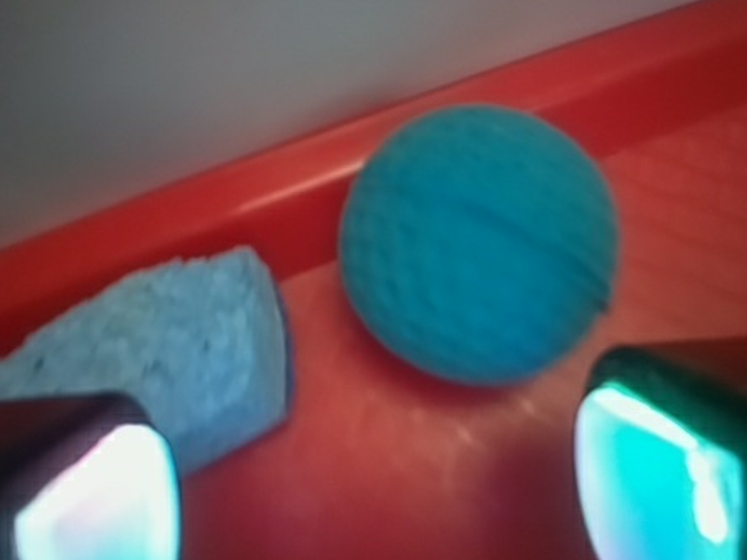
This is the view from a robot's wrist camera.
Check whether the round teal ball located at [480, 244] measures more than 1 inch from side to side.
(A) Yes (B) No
(A)
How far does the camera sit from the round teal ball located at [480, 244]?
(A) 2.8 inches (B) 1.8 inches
(A)
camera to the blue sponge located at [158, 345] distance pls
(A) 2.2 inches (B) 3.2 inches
(B)
